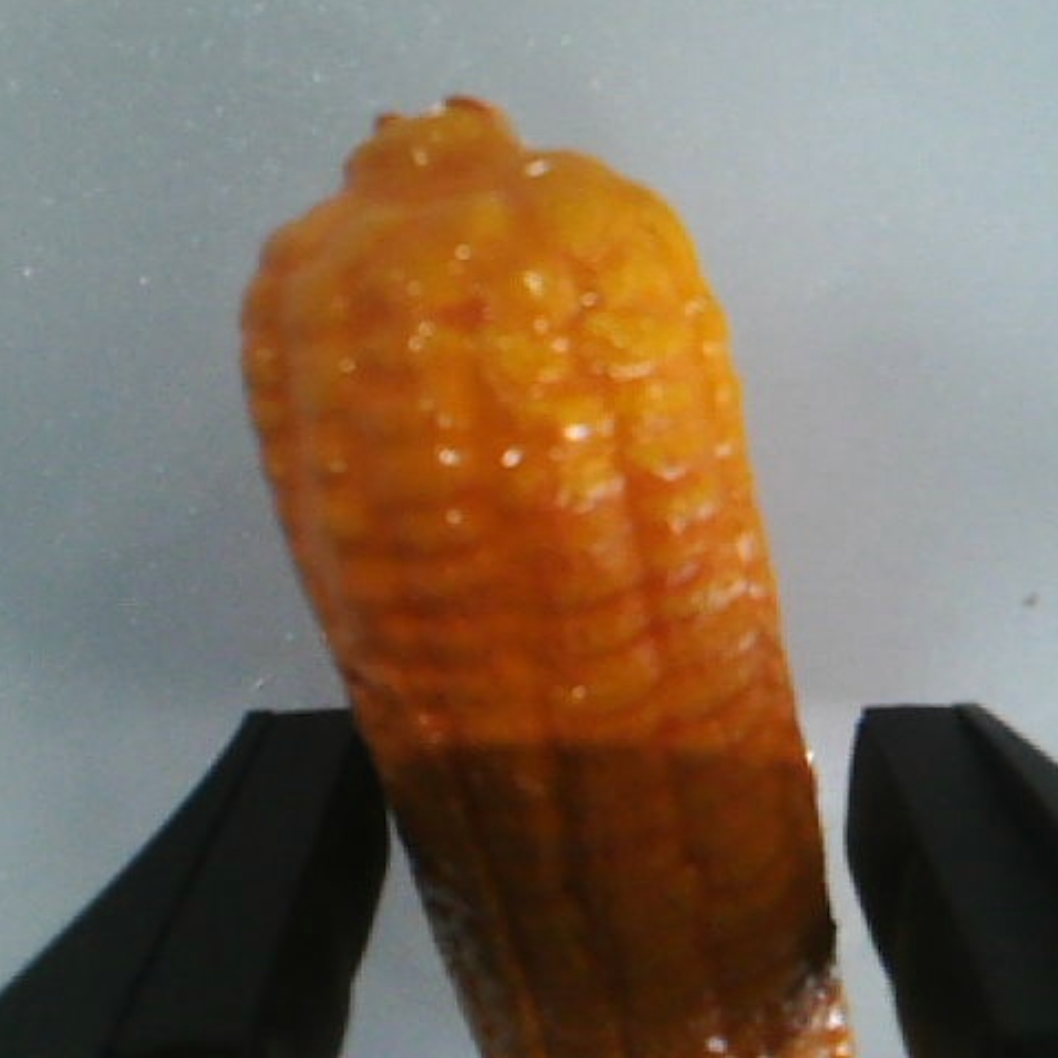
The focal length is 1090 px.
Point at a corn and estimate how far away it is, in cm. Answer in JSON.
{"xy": [486, 358], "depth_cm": 8.0}
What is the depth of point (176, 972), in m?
0.075
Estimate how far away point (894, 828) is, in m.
0.096
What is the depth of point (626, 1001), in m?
0.096
